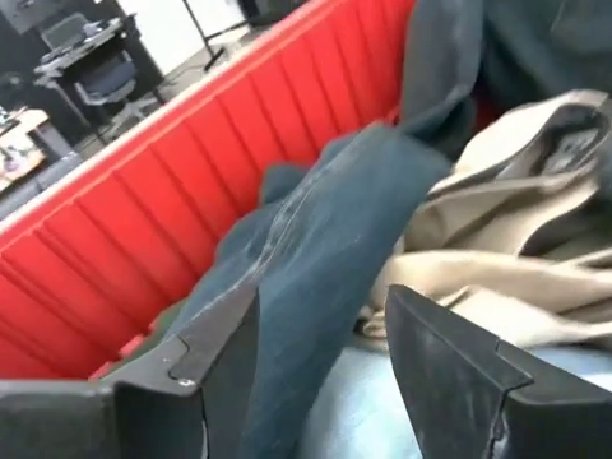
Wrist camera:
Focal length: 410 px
Query: I want to know how far the surface at x=300, y=332 is from the camera. Use metres. Digits only.
Result: 0.166
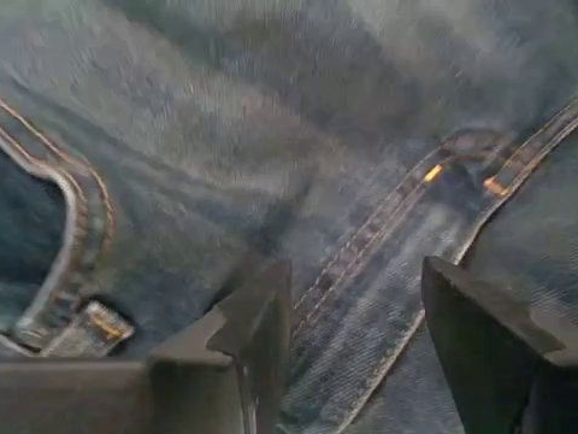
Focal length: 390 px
Query: I want to know how far the surface at x=479, y=385 is from the camera. Use metres. Digits only.
Result: 0.073
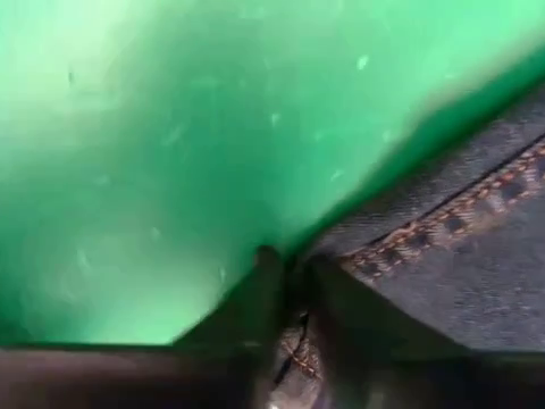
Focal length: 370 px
Query: I want to know how far the surface at x=542, y=119 is from the camera. Use metres. Digits only.
Result: 0.098
